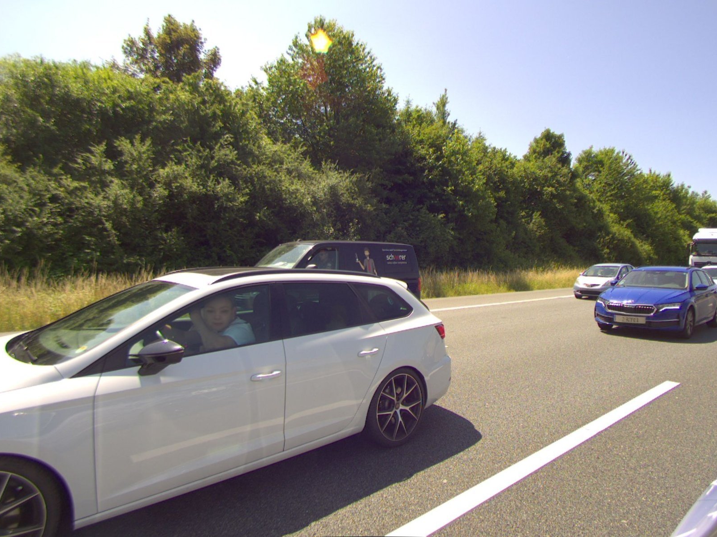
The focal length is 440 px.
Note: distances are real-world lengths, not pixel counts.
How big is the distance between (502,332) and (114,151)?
16431 millimetres

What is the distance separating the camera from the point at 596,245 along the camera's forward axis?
4044cm

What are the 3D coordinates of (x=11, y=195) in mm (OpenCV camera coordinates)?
(-10087, -2048, 13187)

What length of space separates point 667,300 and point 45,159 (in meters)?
19.4

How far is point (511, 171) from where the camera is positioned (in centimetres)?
3533

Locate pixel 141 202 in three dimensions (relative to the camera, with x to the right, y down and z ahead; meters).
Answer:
(-7.13, -2.10, 14.83)

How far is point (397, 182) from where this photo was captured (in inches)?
1091

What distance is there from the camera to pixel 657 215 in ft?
165

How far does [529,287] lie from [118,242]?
19.5 meters

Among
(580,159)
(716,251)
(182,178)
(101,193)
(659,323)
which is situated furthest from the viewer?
(580,159)

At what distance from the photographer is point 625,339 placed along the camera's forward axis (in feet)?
28.4

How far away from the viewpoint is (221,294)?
2892mm

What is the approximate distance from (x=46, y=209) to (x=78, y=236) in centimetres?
114

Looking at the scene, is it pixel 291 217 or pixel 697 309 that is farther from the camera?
pixel 291 217

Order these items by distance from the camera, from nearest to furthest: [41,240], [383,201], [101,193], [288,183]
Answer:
[41,240], [101,193], [288,183], [383,201]

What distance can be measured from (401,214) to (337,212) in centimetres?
514

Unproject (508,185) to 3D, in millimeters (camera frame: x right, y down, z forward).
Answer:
(11684, -6167, 34210)

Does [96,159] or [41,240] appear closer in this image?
[41,240]

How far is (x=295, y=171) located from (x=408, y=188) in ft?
25.3

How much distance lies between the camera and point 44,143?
1651 centimetres

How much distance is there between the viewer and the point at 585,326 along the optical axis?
1041cm

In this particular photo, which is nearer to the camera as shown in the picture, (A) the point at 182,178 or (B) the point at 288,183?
(A) the point at 182,178

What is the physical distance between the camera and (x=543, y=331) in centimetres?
956
